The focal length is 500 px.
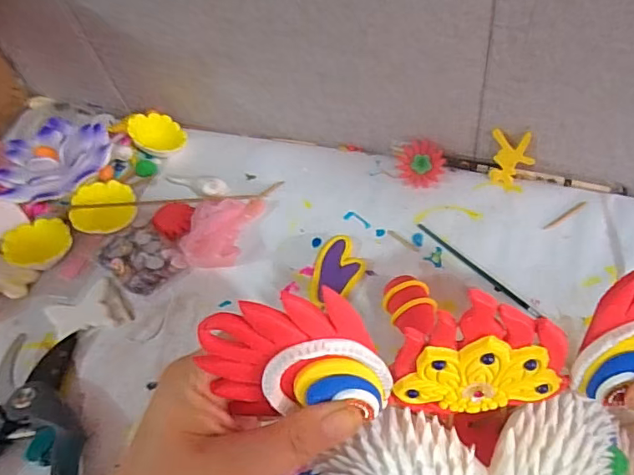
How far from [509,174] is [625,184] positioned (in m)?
0.111

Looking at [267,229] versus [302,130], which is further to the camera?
[302,130]

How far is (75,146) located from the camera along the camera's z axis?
535mm

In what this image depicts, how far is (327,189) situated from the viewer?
51.3 centimetres

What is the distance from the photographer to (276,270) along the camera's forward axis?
470mm

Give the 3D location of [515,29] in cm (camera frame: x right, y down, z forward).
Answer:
(15.4, -16.0, 37.2)

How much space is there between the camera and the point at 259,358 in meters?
0.208

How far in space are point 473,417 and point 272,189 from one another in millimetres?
329

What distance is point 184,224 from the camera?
51.4 cm

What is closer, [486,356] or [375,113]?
[486,356]

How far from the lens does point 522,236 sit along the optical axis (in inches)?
17.30

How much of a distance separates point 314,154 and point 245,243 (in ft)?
0.418

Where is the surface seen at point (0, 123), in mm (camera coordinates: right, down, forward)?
(-347, -127, 630)

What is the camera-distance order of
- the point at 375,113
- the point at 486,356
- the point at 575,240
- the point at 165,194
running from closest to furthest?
the point at 486,356 → the point at 575,240 → the point at 375,113 → the point at 165,194

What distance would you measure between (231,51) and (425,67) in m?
0.185

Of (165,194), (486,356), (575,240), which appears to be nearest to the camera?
(486,356)

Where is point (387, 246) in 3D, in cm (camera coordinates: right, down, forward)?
(6.8, 0.9, 46.4)

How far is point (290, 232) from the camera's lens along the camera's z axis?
0.492m

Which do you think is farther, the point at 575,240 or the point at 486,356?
the point at 575,240

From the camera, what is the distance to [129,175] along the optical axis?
564 mm

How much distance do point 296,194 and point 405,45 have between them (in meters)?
0.180

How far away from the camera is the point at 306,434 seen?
0.674ft

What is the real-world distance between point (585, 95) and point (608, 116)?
29 millimetres
